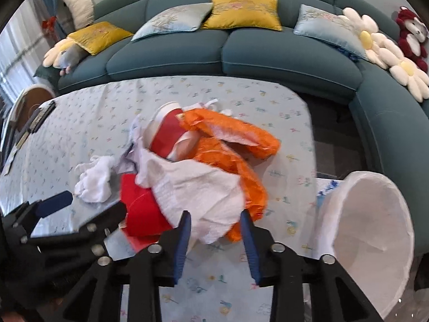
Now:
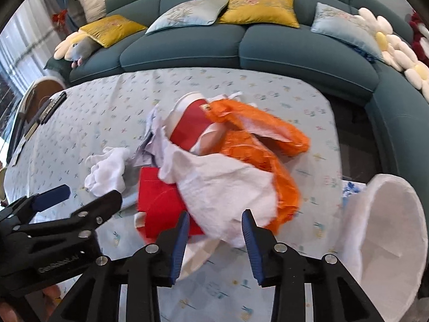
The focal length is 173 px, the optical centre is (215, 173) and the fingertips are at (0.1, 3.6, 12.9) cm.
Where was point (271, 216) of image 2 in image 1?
[239, 214]
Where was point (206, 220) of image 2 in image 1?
[175, 219]
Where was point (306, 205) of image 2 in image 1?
[278, 205]
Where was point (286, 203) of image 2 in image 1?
[253, 202]
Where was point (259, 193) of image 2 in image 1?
[227, 194]
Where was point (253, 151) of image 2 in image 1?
[221, 156]
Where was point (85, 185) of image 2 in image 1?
[75, 192]
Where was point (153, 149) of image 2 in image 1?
[134, 157]
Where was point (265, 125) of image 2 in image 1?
[234, 131]
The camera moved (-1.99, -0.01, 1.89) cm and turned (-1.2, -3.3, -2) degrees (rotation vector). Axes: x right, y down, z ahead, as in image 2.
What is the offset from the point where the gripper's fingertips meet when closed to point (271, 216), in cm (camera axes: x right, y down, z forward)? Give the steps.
Same point in image 1: (239, 214)
Lens distortion: too large to triangulate
Estimated depth ≈ 15.8 cm
Right of the camera ≈ 5.5 cm
Down from the camera ≈ 4.1 cm
From the fingertips = (right, down, depth) - fingertips = (5.5, 4.1, 15.8) - (0.1, 3.6, 12.9) = (5.4, 0.5, 2.9) cm
Would the fingertips close on that exact spot? no
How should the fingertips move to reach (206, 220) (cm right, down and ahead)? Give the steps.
Same point in image 1: (175, 219)
Lens distortion: small
With the camera's turn undone = (175, 219) rotated by (1.2, 3.3, 2) degrees = (184, 213)
Parallax in x = 184 - 206 = -22 px
Pixels from centre = 184 - 215 = -31 px
Depth = (focal length * move right - pixels from centre * move ahead) / parallax = (173 * (-1.99) - (-31) * 1.89) / (-22) = (-344.27 - (-58.59)) / (-22) = -285.68 / (-22) = 13.0 cm
Right of the camera = (x - centre x) * depth / focal length = (206 - 215) * 13.0 / 173 = -0.7 cm
Down from the camera = (y - centre y) * depth / focal length = (220 - 173) * 13.0 / 173 = 3.5 cm
From the fingertips = (right, down, depth) - fingertips = (-0.7, 3.5, 13.0) - (0.1, 3.6, 12.9) = (-0.8, -0.1, 0.1) cm
Would the fingertips close on that exact spot? yes
